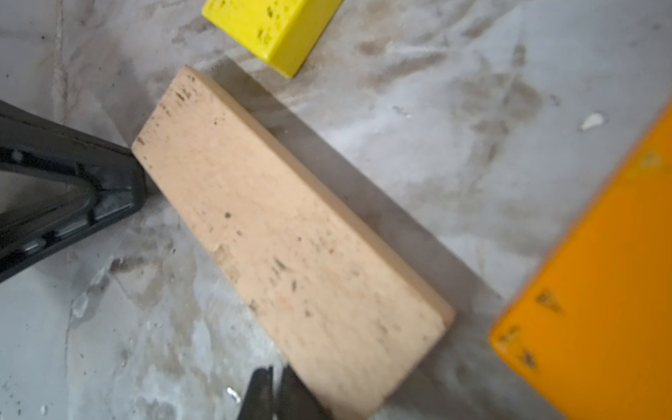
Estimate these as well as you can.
Where along the depth axis is the spot at pixel x=115, y=127, counting from the camera? [cm] Format: JSON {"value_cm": 13.4}
Where along the depth axis is the spot at pixel x=503, y=374, counting from the camera? [cm] Format: JSON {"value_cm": 8.7}
Where along the depth axis is the spot at pixel x=555, y=45, counting from the camera? [cm] Format: JSON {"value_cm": 8.7}
Where along the depth axis is the spot at pixel x=564, y=174, counting from the camera? [cm] Format: JSON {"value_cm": 8.6}
Where along the depth axis is the spot at pixel x=217, y=222, counting from the camera? [cm] Format: JSON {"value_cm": 9.7}
Where along the depth axis is the spot at pixel x=335, y=79, counting from the camera? [cm] Format: JSON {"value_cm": 10.4}
